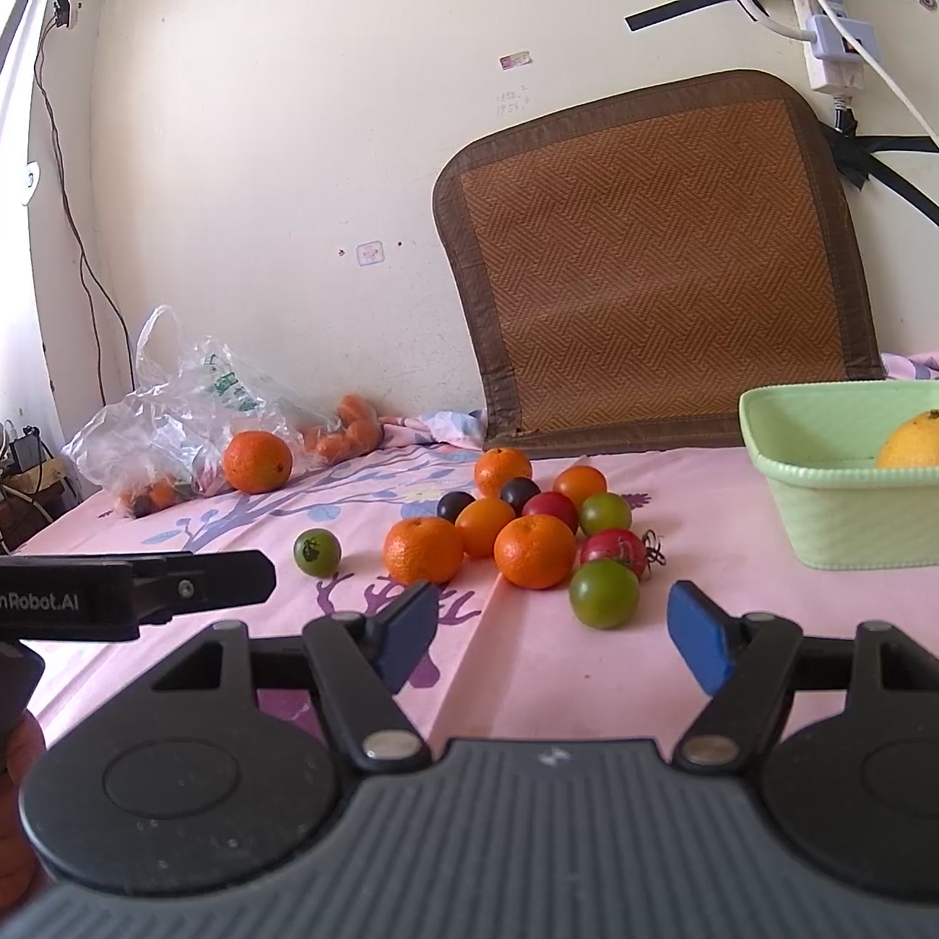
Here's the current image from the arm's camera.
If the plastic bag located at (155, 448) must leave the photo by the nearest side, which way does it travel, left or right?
Left.
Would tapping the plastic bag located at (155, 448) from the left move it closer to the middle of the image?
Yes.
